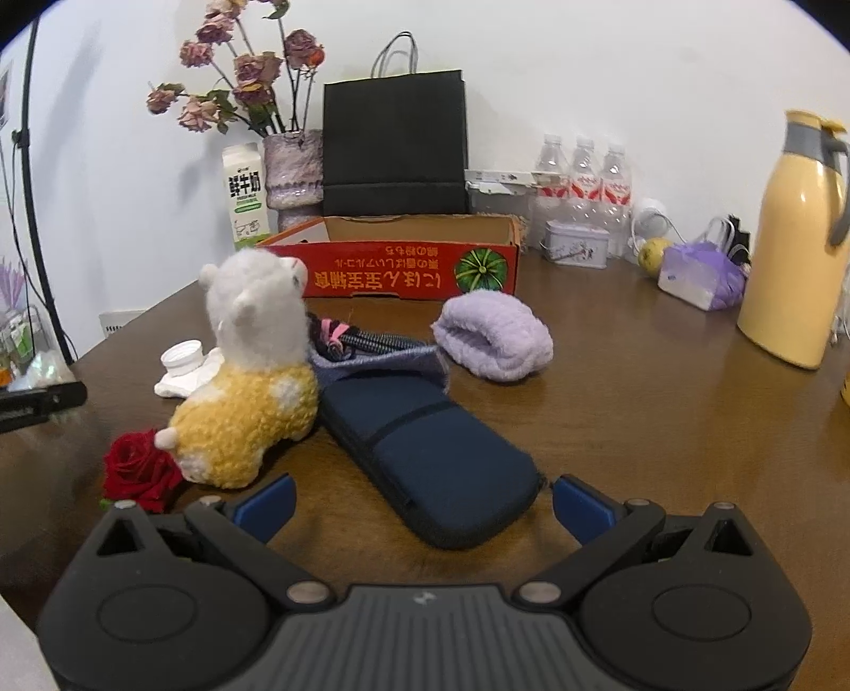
### In the wrist camera image, which vertical direction is the red fabric rose from the fluffy lilac cloth at (x=488, y=332)? Reply with down or up.
Down.

### Work out the camera-relative left/right, up/down and forward/back move that takes the red fabric rose at (x=143, y=473) to the spot where the red cardboard box at (x=411, y=258) is.
Right: 138 mm, up: 188 mm, forward: 252 mm.

### Toward which side of the image, left or right, must the fluffy toy alpaca move to be horizontally centred?
Right.

